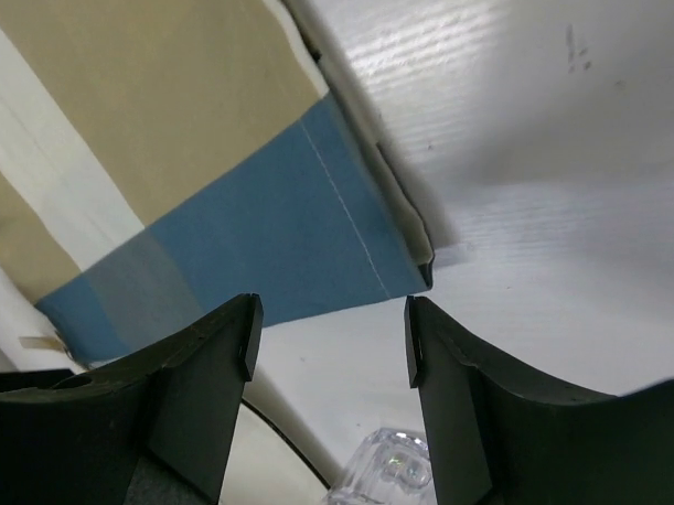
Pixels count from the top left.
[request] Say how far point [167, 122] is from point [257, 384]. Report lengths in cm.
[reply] Best guess: 20.6cm.
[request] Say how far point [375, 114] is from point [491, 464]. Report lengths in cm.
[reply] Best guess: 13.3cm.
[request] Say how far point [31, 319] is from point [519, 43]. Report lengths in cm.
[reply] Best guess: 60.4cm.
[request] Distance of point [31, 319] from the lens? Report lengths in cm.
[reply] 53.1cm or so.
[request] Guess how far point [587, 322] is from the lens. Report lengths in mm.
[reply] Roughly 171mm.
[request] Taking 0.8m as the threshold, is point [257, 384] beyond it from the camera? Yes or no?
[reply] no
